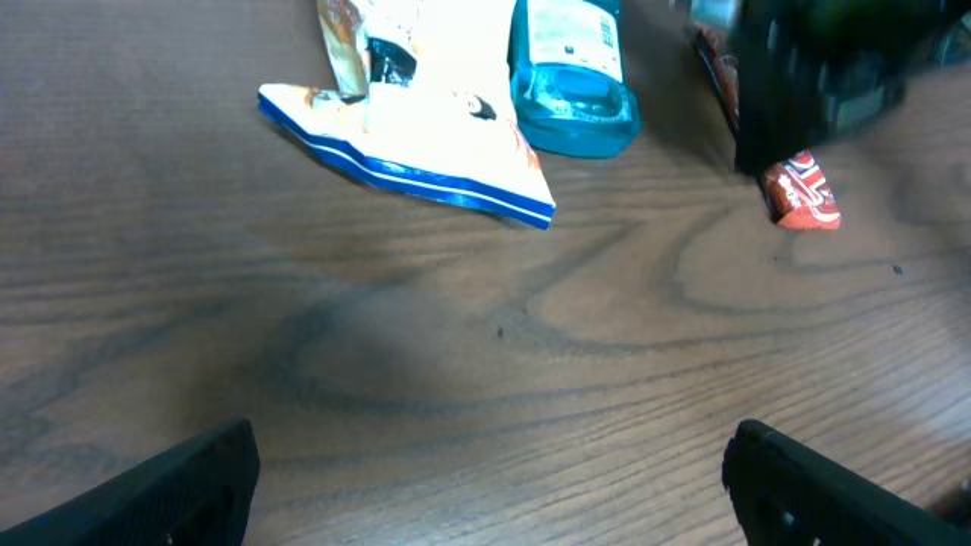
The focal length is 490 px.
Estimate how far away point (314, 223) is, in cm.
23.1
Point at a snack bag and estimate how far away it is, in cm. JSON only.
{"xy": [422, 137], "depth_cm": 21.9}
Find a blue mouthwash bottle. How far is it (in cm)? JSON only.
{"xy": [574, 100], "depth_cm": 26.8}
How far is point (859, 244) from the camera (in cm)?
34.3
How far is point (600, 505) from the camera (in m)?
0.221
